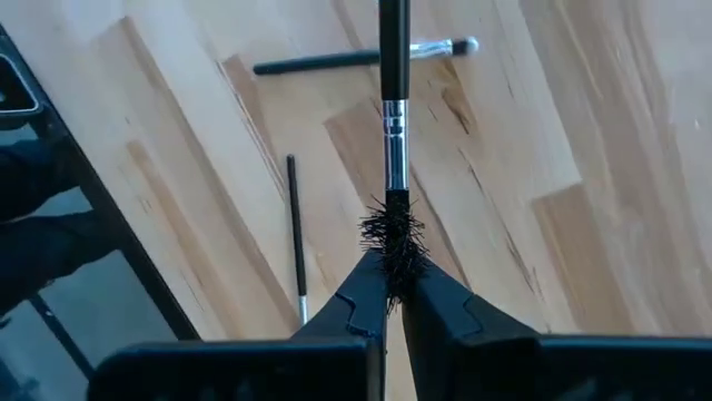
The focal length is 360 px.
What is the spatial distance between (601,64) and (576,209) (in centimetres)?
8.6

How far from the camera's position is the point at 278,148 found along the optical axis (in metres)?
0.249

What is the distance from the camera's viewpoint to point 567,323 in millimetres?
250

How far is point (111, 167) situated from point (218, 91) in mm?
112

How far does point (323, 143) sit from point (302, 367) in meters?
0.215

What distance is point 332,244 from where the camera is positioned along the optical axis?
0.263 m

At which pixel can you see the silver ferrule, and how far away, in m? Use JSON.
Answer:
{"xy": [392, 145], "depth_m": 0.090}

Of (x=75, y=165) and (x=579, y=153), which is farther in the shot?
(x=75, y=165)

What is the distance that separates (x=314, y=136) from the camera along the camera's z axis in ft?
0.796

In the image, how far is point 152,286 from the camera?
1.015 feet

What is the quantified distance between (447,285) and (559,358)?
0.046 m

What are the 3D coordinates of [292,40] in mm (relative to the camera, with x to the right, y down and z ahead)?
(-45, -100, 227)

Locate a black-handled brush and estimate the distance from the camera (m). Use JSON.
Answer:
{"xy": [388, 67], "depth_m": 0.085}

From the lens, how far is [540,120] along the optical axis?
216mm

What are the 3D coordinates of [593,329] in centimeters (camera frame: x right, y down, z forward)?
(15.9, 8.8, 24.8)

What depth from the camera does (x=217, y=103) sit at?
0.812ft

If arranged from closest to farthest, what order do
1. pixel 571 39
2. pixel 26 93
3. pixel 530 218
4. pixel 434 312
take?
1. pixel 434 312
2. pixel 571 39
3. pixel 530 218
4. pixel 26 93

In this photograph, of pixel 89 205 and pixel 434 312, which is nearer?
pixel 434 312

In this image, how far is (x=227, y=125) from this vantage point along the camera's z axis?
251mm
